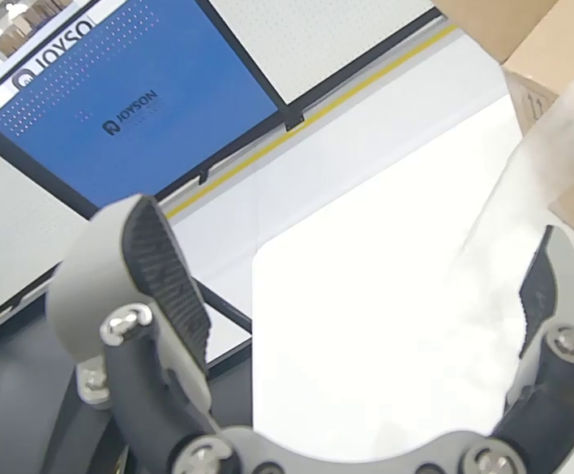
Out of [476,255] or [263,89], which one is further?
[263,89]

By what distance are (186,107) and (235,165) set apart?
447 mm

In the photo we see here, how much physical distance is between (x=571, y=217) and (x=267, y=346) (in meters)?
0.338

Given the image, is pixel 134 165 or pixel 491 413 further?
pixel 134 165

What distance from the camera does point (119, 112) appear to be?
2.305m

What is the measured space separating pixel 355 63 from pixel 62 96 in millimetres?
1661

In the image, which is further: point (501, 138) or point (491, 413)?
point (501, 138)

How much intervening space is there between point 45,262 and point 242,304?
1.963m

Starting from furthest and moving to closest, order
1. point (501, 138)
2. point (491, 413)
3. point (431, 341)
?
point (501, 138) → point (431, 341) → point (491, 413)

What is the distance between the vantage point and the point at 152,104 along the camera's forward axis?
2.285 meters

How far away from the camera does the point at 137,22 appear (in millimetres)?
2028

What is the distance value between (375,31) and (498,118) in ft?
6.470

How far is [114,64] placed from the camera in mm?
2148

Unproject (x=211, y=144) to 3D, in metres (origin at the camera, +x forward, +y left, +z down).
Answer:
(2.460, 0.465, -0.574)

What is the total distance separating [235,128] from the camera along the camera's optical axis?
2.405 metres

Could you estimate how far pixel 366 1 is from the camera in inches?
78.98

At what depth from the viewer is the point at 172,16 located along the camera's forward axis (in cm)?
201.6

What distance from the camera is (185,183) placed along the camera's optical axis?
2.607 metres

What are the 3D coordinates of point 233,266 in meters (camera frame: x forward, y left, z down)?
(1.809, 0.232, 0.131)

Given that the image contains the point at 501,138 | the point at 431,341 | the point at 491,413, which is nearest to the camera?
the point at 491,413

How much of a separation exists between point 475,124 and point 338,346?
1.066ft

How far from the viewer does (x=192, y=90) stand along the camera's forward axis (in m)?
2.249

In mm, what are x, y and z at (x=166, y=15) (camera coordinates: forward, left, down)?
(2007, 628, -1147)
